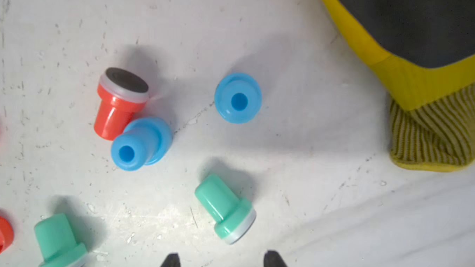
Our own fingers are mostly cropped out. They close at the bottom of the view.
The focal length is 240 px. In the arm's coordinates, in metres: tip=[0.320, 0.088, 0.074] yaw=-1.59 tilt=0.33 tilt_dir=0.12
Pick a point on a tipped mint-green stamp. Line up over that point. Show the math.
Tipped mint-green stamp: at (225, 208)
Where the gripper would land: (225, 218)
Gap right in the image ≈ 0.000 m
Gap up in the image ≈ 0.003 m
Image right, in the arm's axes = (cos(yaw), sin(yaw)) = (cos(-1.59), sin(-1.59)) = (-0.019, -1.000)
Image up, in the arm's axes = (-sin(yaw), cos(yaw)) = (1.000, -0.019)
Move = gap right × image right + gap up × image up = 0.000 × (-0.019, -1.000) + 0.003 × (1.000, -0.019) = (0.003, 0.000) m
New position = tip + move = (0.320, 0.088) + (0.003, 0.000) = (0.323, 0.088) m
Length of the move = √(0.003² + 0.000²) = 0.003 m
Lined up already (within 0.02 m)? 0.003 < 0.02, so yes
